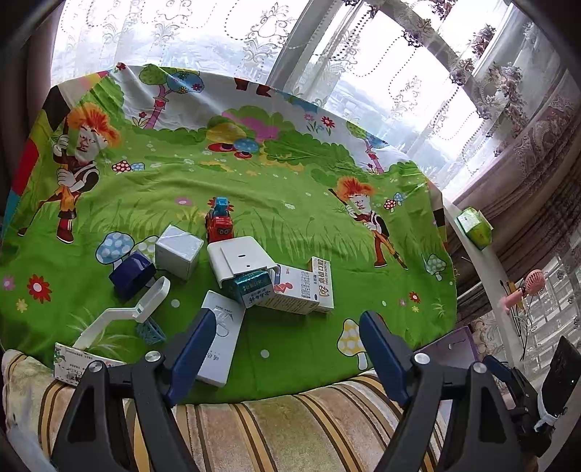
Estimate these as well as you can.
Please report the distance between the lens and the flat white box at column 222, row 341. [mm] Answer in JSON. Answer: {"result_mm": 182}
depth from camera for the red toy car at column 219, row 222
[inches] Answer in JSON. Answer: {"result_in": 10.4}
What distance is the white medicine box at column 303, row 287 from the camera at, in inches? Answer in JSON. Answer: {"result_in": 9.8}
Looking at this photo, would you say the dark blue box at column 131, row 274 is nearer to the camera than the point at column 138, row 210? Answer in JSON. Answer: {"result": true}
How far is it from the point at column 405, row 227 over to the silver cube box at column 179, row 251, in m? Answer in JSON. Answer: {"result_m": 0.471}
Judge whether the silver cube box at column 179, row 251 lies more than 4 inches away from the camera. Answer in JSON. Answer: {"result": true}
